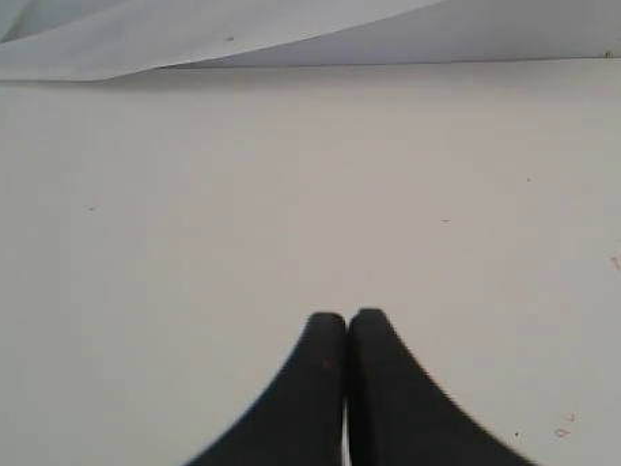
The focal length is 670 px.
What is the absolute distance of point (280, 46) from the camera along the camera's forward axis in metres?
0.64

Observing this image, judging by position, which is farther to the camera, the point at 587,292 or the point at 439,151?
the point at 439,151

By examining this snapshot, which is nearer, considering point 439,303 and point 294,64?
point 439,303

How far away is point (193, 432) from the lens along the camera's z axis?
0.32m

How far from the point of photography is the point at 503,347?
0.35 m

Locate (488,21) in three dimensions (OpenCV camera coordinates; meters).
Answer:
(0.164, -0.195, 0.604)

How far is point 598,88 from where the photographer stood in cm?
58.4

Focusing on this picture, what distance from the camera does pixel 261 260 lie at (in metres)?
0.42

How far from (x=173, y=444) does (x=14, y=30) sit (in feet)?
1.59

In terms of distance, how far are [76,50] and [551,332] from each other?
1.664 ft

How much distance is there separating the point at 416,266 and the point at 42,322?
216 millimetres

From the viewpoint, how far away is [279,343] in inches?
14.18

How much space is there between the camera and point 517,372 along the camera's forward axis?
1.089 ft

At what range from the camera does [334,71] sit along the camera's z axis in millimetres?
652

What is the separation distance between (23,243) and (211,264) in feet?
0.42

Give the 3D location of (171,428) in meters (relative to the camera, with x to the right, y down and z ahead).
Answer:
(-0.064, 0.091, 0.321)

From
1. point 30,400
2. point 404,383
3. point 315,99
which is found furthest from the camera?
point 315,99

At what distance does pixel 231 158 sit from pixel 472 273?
0.724 feet

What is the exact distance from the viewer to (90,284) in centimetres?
41.1

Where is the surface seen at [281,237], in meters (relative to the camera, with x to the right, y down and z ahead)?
(-0.018, 0.003, 0.435)

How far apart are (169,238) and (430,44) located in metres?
0.33

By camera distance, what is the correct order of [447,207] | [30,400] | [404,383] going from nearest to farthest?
[404,383]
[30,400]
[447,207]

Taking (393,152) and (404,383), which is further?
(393,152)
